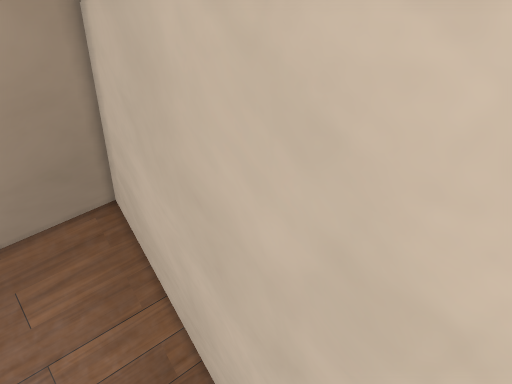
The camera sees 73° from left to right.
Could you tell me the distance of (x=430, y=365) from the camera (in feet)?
0.881

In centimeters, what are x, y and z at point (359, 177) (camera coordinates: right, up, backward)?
(7.3, 1.0, -24.6)

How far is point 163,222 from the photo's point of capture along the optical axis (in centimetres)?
89.4

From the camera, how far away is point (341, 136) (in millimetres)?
244

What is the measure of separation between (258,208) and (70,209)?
49.78 inches

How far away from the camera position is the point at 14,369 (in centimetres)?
124.6

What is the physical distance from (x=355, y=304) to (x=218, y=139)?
0.764ft

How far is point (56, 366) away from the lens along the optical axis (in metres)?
1.285

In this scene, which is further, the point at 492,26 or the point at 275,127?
the point at 275,127

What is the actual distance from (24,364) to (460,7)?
1606 millimetres

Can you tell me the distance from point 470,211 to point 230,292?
520mm

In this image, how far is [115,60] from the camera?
63.2cm

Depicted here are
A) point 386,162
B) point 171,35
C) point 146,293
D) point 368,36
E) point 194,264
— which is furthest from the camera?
point 146,293

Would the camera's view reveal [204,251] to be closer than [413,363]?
No

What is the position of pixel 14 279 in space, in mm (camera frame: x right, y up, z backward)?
(-935, -339, -1351)

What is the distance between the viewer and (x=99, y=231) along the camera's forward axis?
150.8 cm

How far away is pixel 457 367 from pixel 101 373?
1409mm

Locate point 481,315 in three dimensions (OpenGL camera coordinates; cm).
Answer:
(13.6, -7.4, -21.0)

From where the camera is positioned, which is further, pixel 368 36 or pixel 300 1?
pixel 300 1

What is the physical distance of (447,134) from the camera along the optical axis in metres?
0.181

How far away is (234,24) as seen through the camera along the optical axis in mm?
292

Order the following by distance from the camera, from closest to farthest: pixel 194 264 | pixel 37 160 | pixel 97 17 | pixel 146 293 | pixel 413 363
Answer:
pixel 413 363
pixel 97 17
pixel 194 264
pixel 37 160
pixel 146 293

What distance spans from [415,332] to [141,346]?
1.360 m
